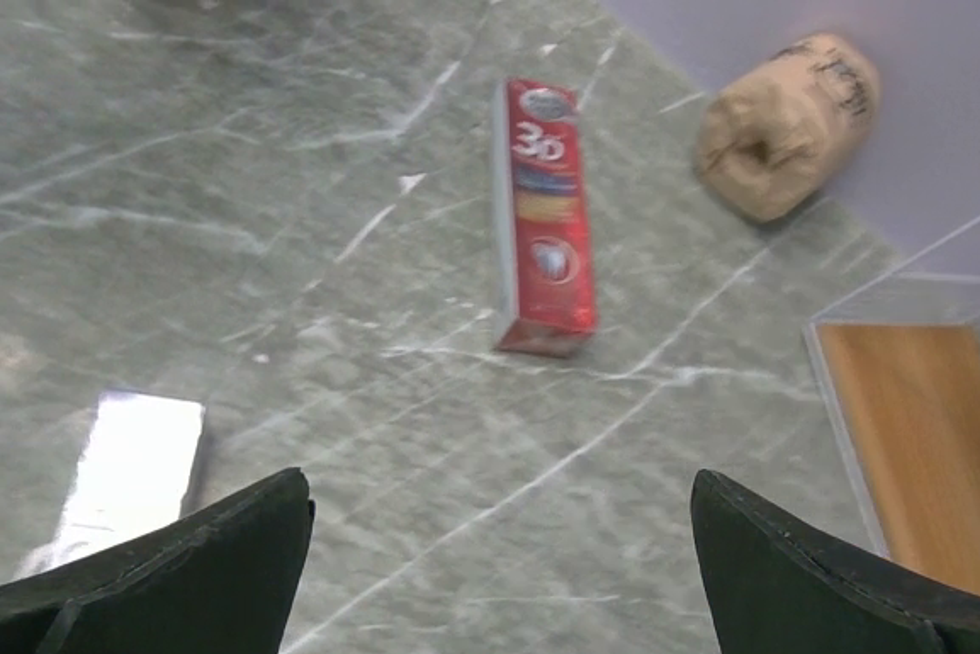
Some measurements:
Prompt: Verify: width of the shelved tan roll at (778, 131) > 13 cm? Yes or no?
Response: No

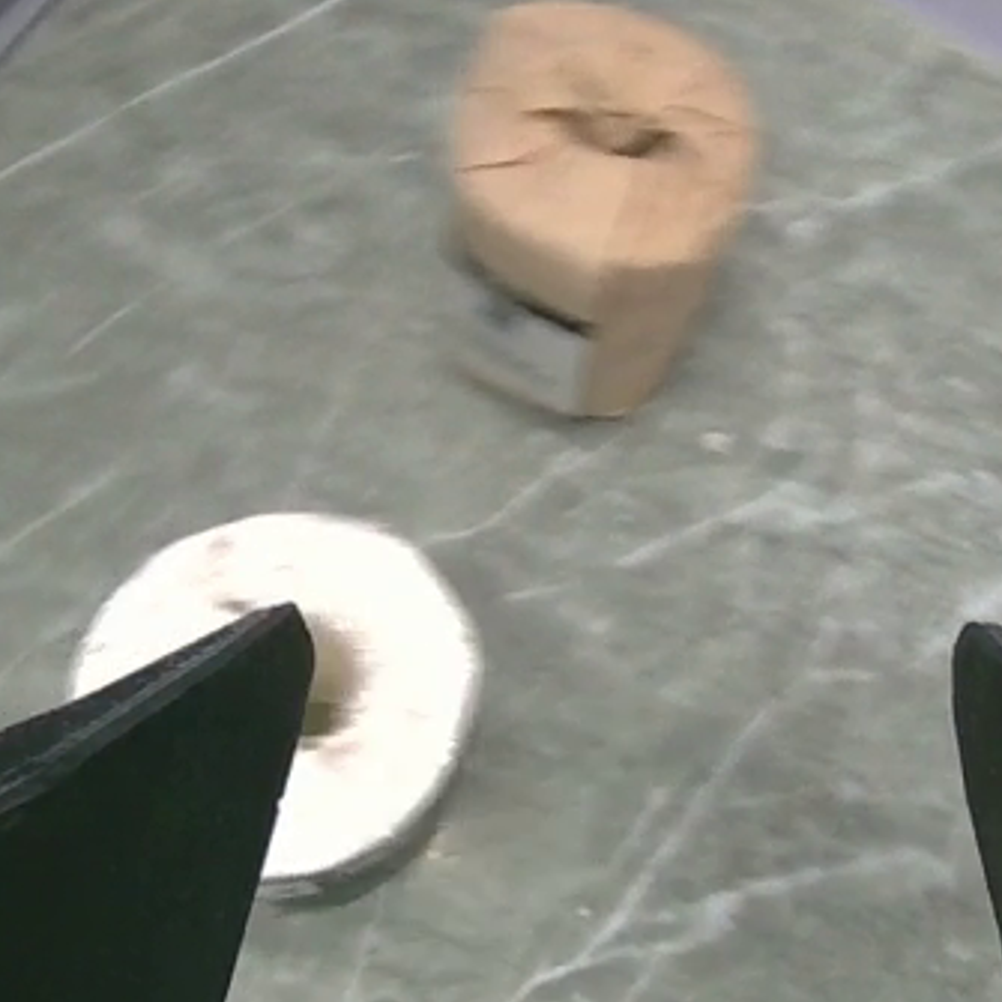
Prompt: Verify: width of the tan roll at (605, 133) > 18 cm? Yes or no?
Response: No

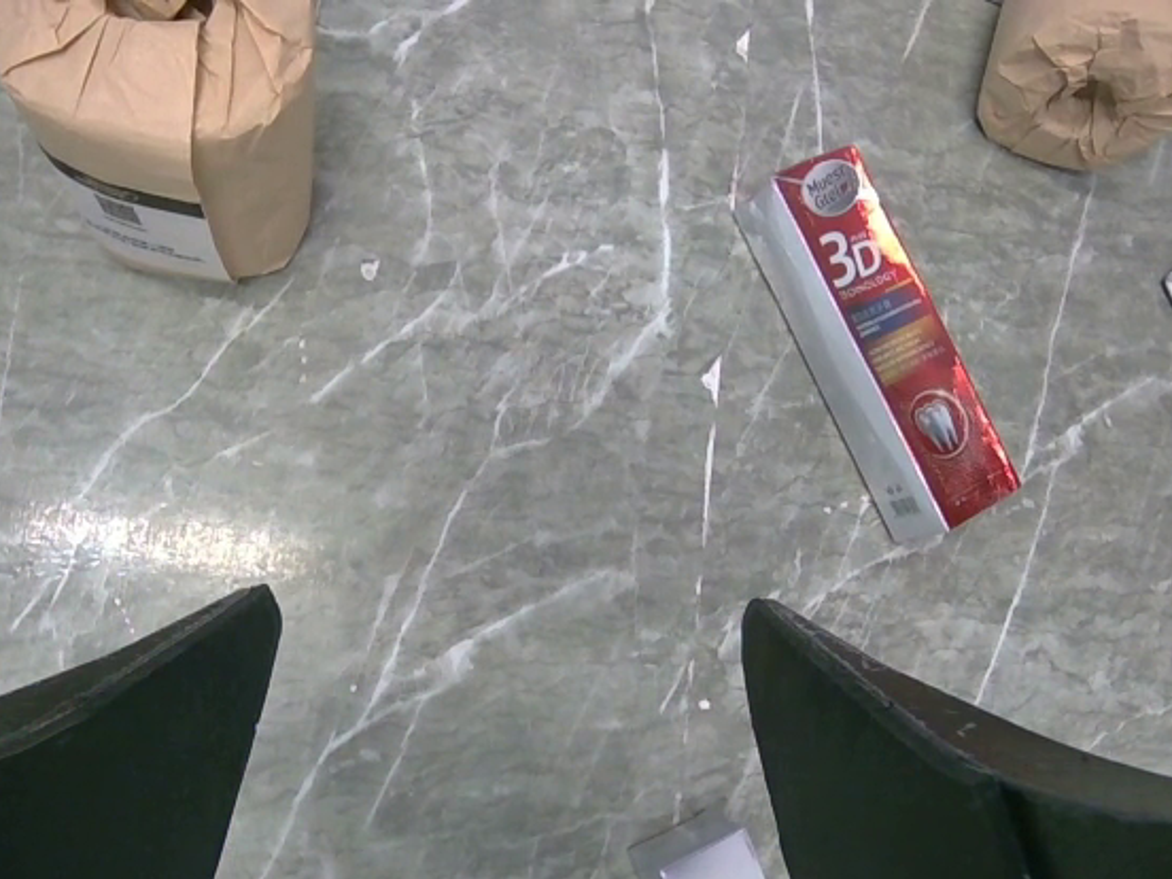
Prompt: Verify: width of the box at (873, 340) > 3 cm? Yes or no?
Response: Yes

